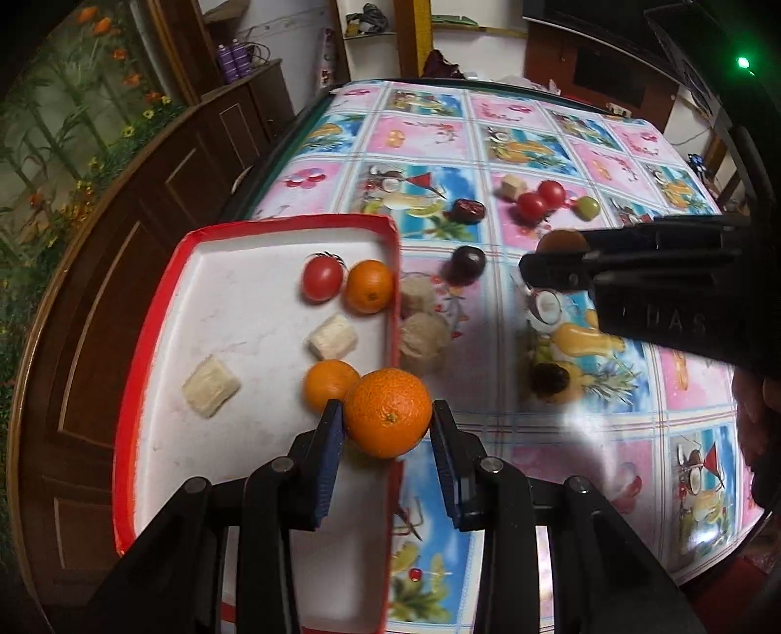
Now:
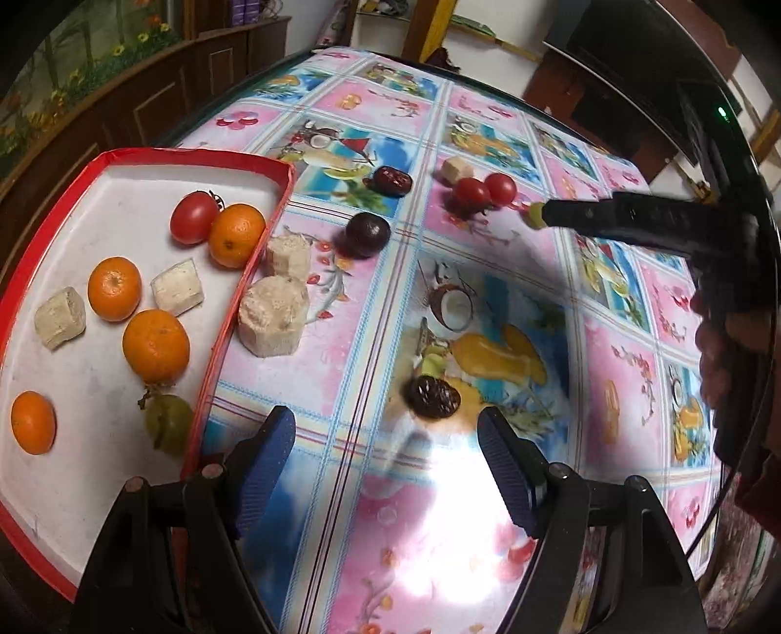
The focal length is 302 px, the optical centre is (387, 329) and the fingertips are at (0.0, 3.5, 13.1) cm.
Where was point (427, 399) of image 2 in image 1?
[547, 381]
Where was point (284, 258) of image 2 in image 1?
[418, 298]
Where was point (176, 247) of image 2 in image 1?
[307, 305]
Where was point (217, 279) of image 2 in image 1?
[361, 324]
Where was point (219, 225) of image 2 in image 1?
[355, 281]
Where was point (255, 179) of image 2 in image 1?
[356, 233]
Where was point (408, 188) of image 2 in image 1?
[483, 214]
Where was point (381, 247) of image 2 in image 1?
[481, 271]
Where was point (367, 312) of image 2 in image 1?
[486, 325]
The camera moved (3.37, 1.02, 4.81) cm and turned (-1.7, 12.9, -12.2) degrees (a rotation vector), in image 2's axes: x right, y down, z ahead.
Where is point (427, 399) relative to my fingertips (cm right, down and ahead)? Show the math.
In image 1: (547, 381)
Lens distortion: too large to triangulate
Depth by eye ≈ 14.1 cm
Right of the camera = (x − centre x) × depth / focal length = (427 − 387) × 14.1 / 302 = 1.9 cm
Down from the camera = (y − centre y) × depth / focal length = (399 − 329) × 14.1 / 302 = 3.3 cm
From the fingertips = (right, down, depth) − fingertips = (1.9, 3.3, 14.1) − (0.0, 3.5, 13.1) = (1.9, -0.2, 1.0) cm
Between the fingers? maybe
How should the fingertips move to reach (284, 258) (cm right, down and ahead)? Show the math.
In image 1: (418, 298)
Lens distortion: too large to triangulate
Depth by eye ≈ 14.4 cm
Right of the camera ≈ -5.3 cm
Down from the camera ≈ -3.6 cm
From the fingertips = (right, down, depth) − fingertips = (-5.3, -3.6, 14.4) − (0.0, 3.5, 13.1) = (-5.3, -7.1, 1.3) cm
Between the fingers? no
